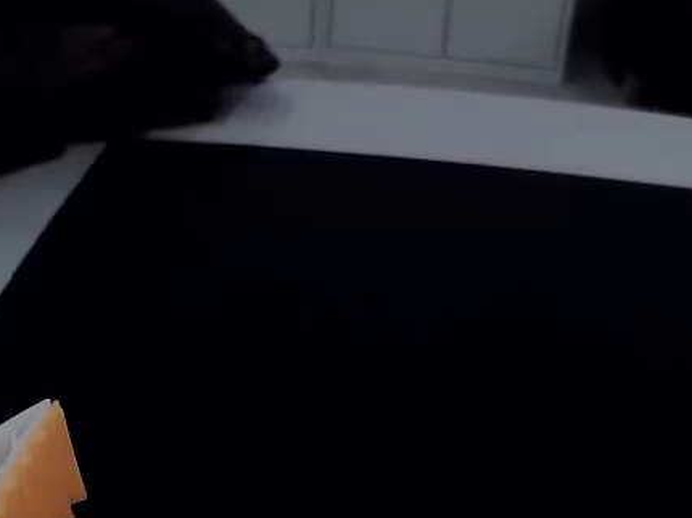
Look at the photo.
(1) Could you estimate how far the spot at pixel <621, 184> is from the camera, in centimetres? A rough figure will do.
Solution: 80 cm.
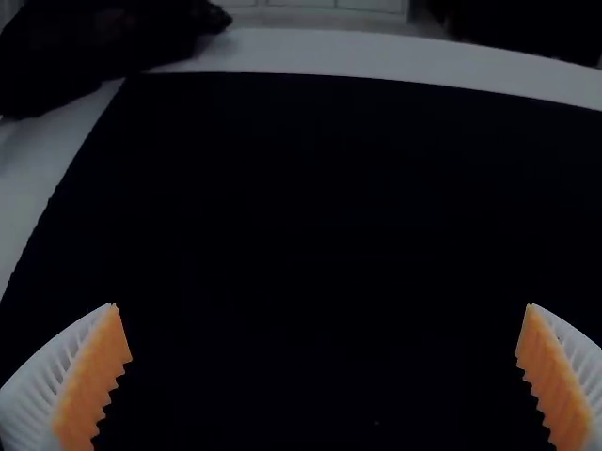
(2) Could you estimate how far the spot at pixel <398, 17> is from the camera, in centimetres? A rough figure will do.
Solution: 324 cm.
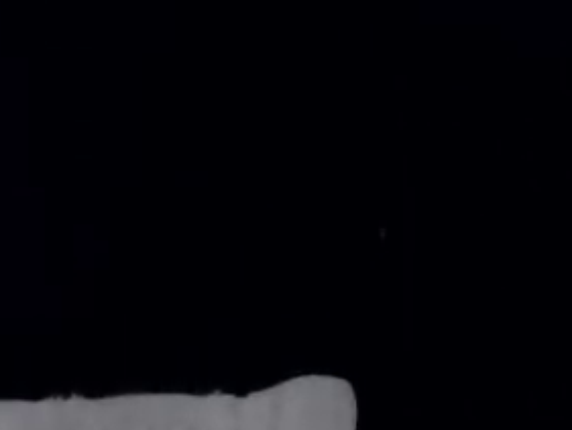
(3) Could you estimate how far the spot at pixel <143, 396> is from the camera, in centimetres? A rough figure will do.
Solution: 18 cm.
